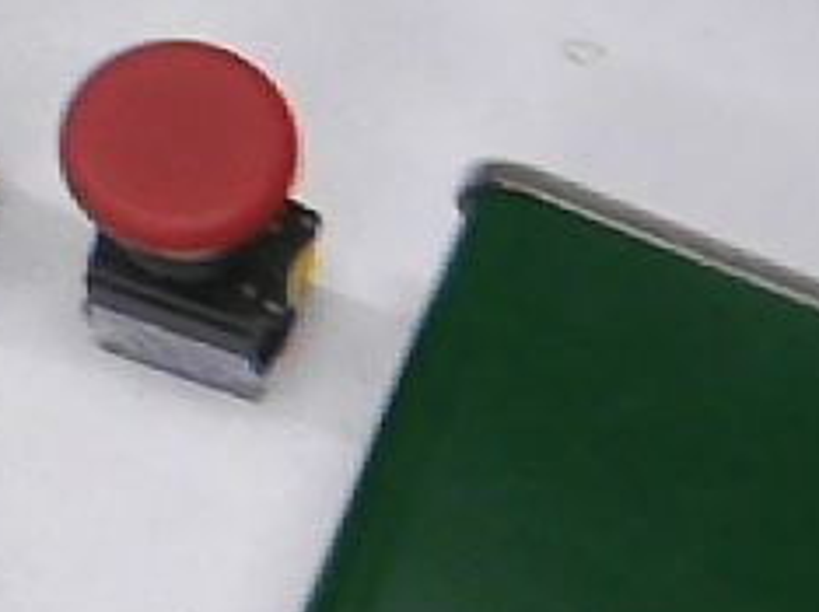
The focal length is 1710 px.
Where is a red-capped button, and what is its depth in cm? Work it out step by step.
Location: (180, 145)
Opposite edges: (61, 146), (295, 146)
Size in the image = 295 − 61 = 234 px
Actual size ≈ 3.7 cm
Depth = focal length × actual size / size in the image = 1710 × 3.7 / 234 = 27.0 cm
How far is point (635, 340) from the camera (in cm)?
28.7
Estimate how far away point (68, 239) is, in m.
0.350
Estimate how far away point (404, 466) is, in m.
0.274
